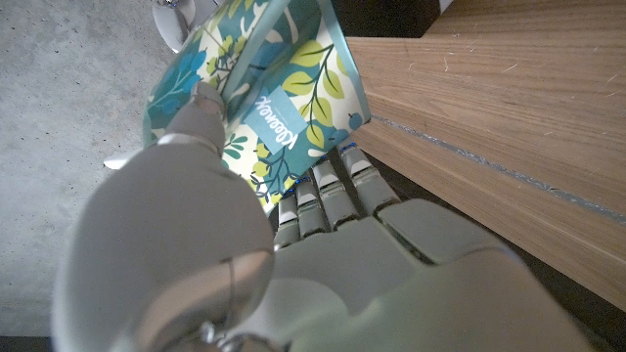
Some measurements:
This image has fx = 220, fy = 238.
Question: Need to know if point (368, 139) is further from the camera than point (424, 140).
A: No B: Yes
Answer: B

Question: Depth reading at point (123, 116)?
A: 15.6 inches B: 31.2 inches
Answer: B

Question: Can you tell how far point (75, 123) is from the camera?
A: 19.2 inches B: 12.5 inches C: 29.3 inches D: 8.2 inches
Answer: C

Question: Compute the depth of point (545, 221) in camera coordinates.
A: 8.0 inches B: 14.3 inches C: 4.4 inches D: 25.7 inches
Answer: B

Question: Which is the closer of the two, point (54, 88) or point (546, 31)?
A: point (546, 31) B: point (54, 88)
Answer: A

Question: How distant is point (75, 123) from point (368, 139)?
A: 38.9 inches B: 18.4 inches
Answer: A

